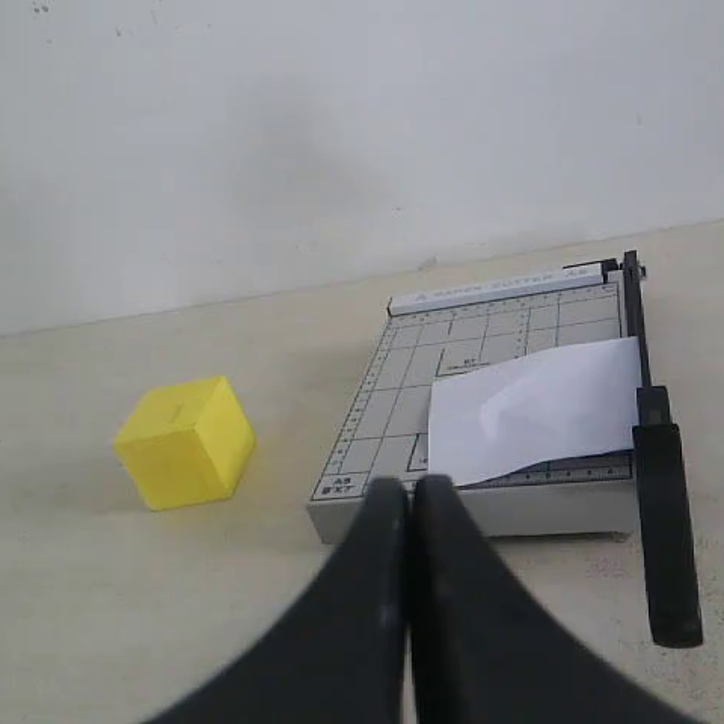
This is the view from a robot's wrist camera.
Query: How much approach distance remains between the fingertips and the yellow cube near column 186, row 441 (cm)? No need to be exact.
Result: 32cm or so.
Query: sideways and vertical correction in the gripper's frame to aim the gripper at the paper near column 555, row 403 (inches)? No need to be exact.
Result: You'd move 3in to the right and 4in down.
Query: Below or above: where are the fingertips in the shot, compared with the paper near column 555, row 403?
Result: In the shot, the fingertips are below the paper near column 555, row 403.
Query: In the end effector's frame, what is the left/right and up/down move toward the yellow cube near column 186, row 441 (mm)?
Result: Shift 141mm to the left and 161mm down.
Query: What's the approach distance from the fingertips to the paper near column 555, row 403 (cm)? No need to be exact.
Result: About 27cm along the axis.
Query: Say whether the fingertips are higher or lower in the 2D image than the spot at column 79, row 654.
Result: The fingertips are higher in the 2D image.
